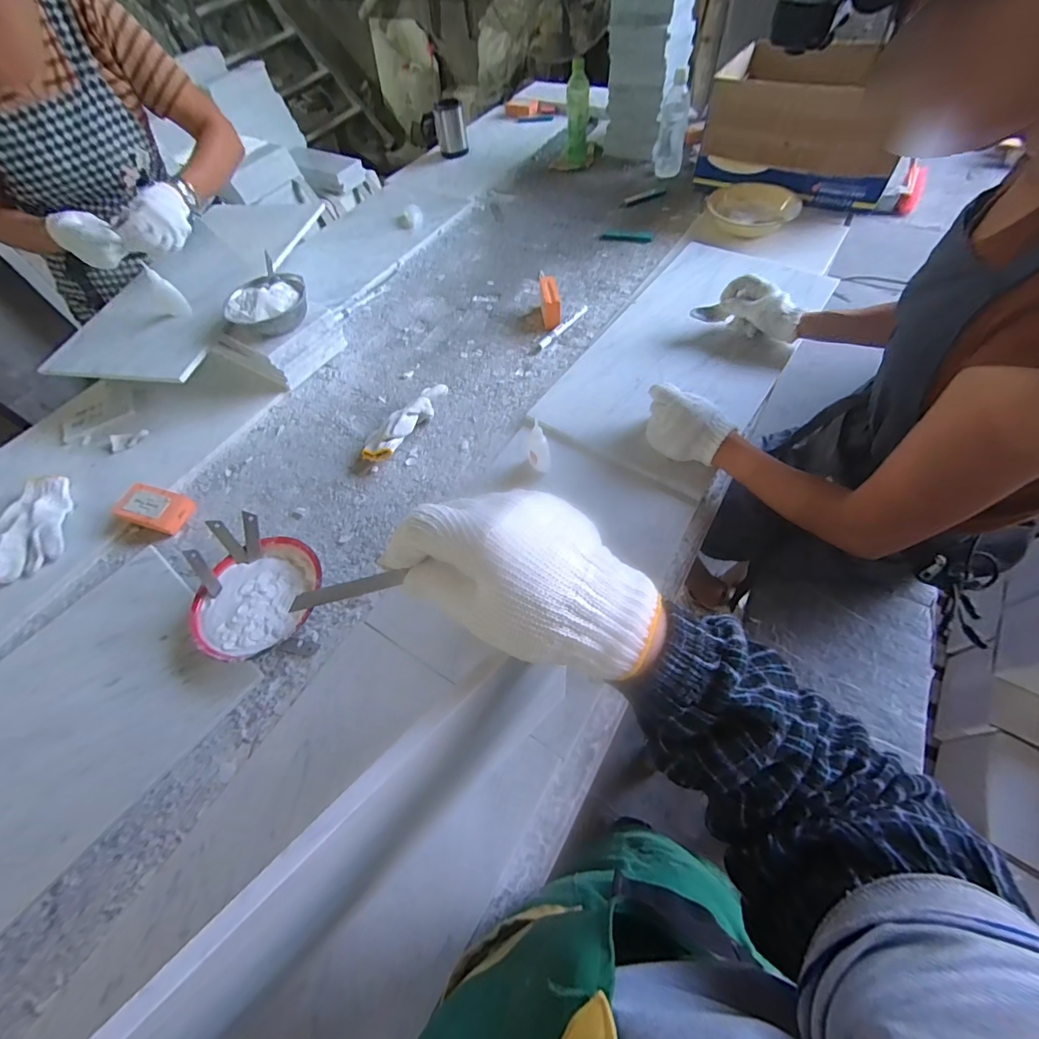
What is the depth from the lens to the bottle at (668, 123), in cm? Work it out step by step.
Edge pixels: (682, 66), (664, 180)
Actual size parallel to the image plane ≈ 28.2 cm
Apparent size = √((682 − 664)² + (180 − 66)²) = 115 px
Focal length ≈ 450 px
Distance from the camera = focal length × actual size ÷ apparent size = 450 × 28.2 ÷ 115 = 110.3 cm
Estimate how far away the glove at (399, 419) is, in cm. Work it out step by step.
Edge pixels: (363, 461), (445, 384)
Actual size parallel to the image plane ≈ 18.9 cm
Apparent size = √((445 − 363)² + (461 − 384)²) = 112 px
Distance from the camera = focal length × actual size ÷ apparent size = 450 × 18.9 ÷ 112 = 75.9 cm
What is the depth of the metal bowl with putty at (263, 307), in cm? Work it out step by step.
Edge pixels: (224, 307), (306, 306)
Actual size parallel to the image plane ≈ 15.2 cm
Apparent size = √((306 − 224)² + (307 − 306)²) = 82 px
Distance from the camera = focal length × actual size ÷ apparent size = 450 × 15.2 ÷ 82 = 83.4 cm
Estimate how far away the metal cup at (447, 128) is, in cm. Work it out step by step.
Edge pixels: (443, 98), (456, 158)
Actual size parallel to the image plane ≈ 17.9 cm
Apparent size = √((456 − 443)² + (158 − 98)²) = 61 px
Distance from the camera = focal length × actual size ÷ apparent size = 450 × 17.9 ÷ 61 = 132.0 cm
